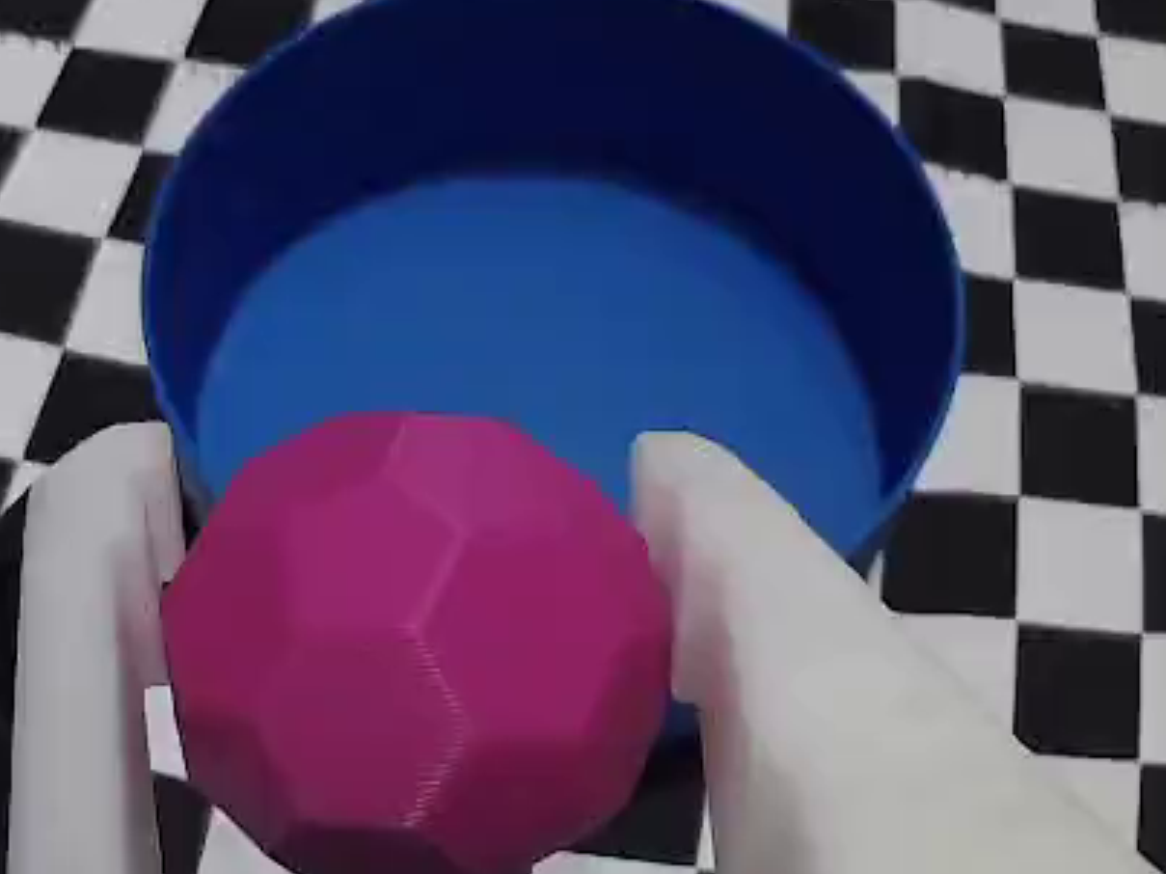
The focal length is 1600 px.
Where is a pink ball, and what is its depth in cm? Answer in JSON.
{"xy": [418, 658], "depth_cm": 9.4}
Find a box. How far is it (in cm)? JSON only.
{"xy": [559, 227], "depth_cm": 24.5}
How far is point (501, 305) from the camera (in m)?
0.235
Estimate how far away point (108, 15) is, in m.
0.274
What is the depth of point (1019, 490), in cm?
21.8
